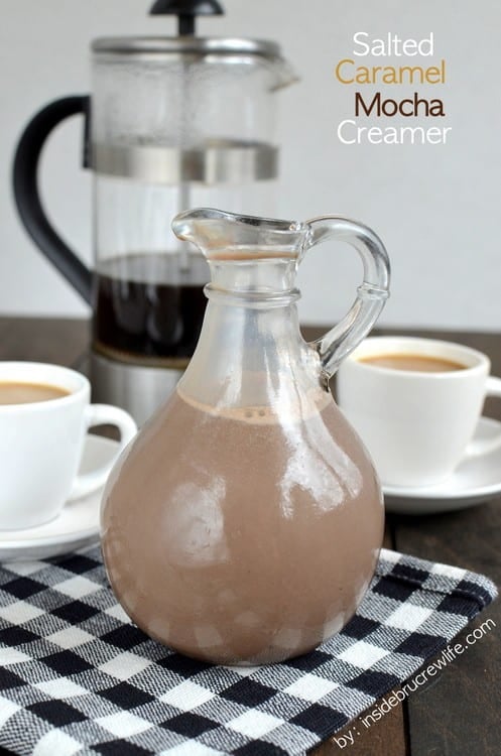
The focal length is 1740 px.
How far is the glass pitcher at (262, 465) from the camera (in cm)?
52.1
